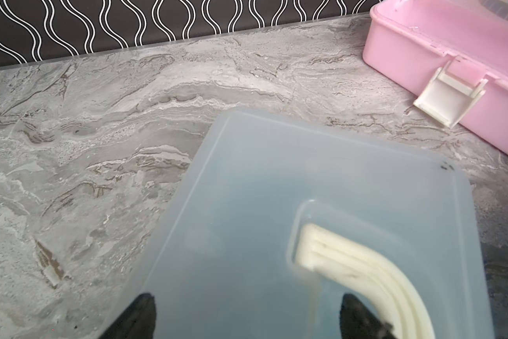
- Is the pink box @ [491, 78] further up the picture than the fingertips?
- Yes.
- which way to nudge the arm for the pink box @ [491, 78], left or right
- Relative to the gripper, the pink box @ [491, 78] is on the right.
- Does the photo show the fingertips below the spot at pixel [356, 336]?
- No.
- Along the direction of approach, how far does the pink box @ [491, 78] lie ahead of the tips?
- Only counting the approach direction, the pink box @ [491, 78] is forward of the fingertip plane by 19.9 centimetres.
